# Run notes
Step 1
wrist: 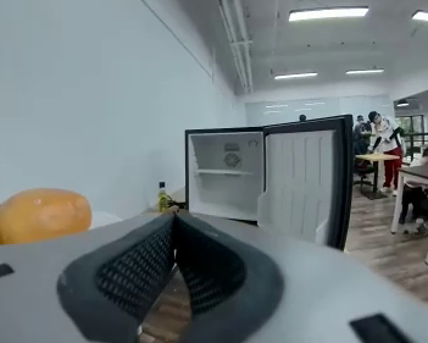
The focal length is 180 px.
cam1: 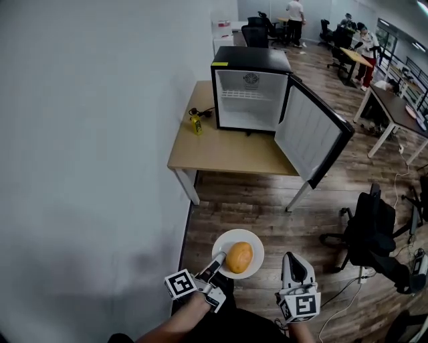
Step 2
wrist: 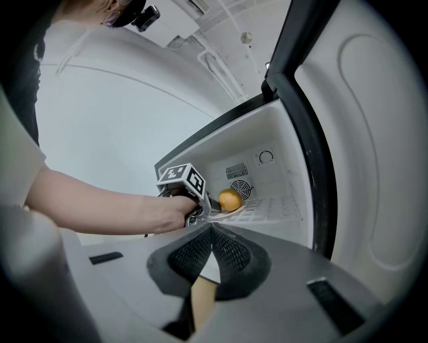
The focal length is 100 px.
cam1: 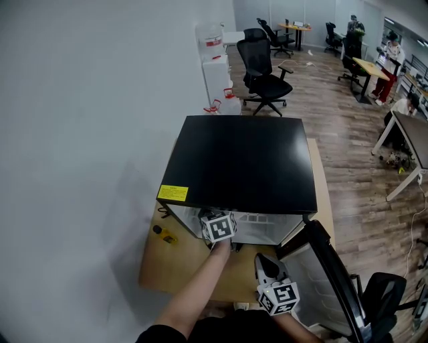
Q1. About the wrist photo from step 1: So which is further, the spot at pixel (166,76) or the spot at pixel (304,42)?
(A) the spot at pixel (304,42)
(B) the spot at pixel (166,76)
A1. (A)

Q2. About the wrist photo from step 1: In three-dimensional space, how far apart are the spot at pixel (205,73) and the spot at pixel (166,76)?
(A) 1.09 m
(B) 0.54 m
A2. (A)

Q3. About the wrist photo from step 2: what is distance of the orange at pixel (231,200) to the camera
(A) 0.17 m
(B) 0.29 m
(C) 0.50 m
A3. (B)

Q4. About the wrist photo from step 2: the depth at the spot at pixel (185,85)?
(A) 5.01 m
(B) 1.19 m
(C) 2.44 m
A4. (B)

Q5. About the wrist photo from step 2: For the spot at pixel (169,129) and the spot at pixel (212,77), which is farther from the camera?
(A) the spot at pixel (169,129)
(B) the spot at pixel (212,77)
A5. (B)

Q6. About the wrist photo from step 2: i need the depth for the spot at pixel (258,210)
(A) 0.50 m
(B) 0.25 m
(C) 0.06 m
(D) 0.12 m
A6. (B)

